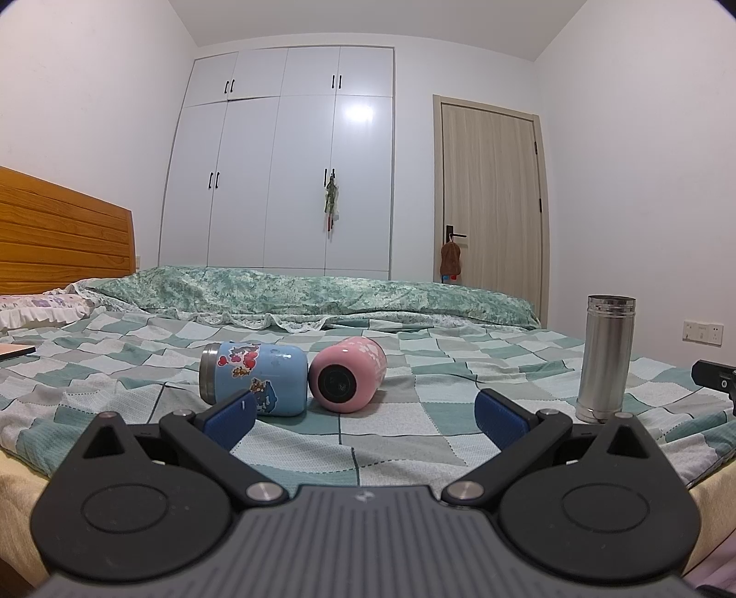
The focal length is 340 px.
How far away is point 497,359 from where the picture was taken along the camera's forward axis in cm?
69.1

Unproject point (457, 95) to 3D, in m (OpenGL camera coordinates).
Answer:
(0.710, 1.674, -2.300)

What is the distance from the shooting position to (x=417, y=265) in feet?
7.704

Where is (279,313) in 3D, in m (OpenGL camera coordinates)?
(-0.286, -0.022, -1.101)

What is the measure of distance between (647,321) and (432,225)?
1.552 metres

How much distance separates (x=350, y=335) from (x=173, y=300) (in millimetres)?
695

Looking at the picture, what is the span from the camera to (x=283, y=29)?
2.129 metres

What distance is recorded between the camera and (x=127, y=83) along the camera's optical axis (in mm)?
1434

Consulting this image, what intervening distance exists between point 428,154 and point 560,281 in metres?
1.360

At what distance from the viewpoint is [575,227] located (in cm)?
206.3

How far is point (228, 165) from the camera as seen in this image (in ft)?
7.391

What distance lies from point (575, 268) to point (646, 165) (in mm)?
943

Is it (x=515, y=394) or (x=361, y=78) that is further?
(x=361, y=78)

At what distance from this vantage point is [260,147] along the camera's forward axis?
225.5 cm

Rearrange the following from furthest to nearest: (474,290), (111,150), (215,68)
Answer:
1. (215,68)
2. (111,150)
3. (474,290)

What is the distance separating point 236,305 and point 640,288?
1980mm

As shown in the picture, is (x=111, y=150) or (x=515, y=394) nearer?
(x=515, y=394)

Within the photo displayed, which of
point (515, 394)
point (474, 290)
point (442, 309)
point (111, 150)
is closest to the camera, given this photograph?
point (515, 394)

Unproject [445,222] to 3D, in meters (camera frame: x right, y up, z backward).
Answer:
(0.550, 0.595, -2.344)

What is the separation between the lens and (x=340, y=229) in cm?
231.2

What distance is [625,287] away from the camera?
1574mm

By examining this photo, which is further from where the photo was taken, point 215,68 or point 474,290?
point 215,68

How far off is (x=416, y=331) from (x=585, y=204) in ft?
5.832
